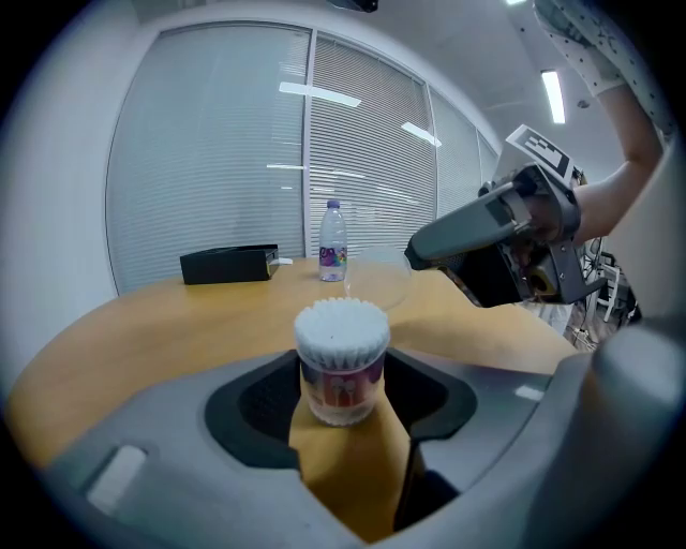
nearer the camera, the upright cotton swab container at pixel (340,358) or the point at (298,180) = upright cotton swab container at pixel (340,358)
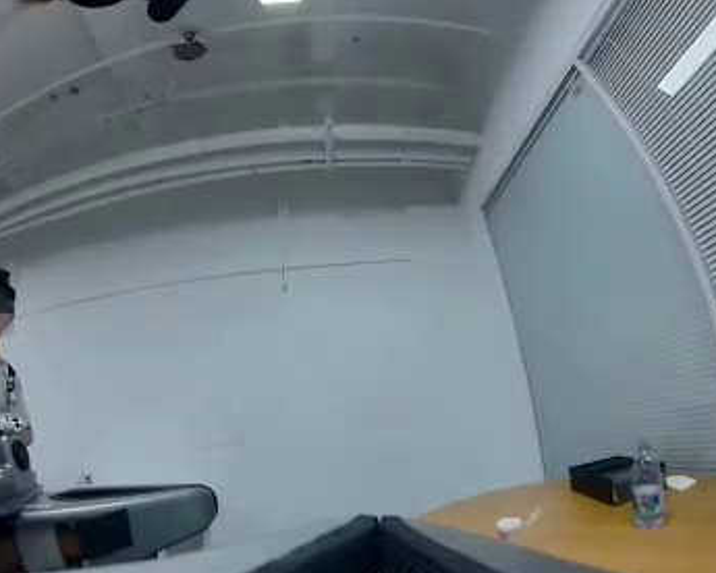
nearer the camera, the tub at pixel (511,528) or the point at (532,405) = tub at pixel (511,528)
